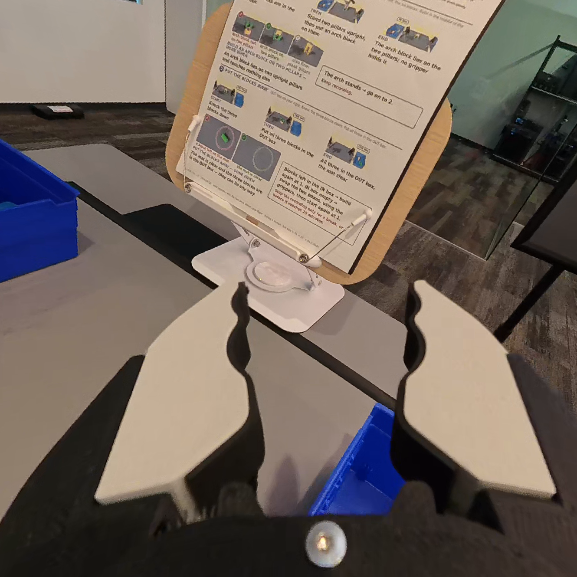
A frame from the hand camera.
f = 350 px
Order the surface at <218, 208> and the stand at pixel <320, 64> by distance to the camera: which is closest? The stand at pixel <320, 64>
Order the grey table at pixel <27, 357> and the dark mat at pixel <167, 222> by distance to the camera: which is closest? The grey table
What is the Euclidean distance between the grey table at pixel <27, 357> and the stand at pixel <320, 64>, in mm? 452 millimeters
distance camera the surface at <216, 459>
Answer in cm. 6.7 centimeters
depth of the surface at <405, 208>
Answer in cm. 37.3 centimeters
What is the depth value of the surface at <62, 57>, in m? 2.750 meters
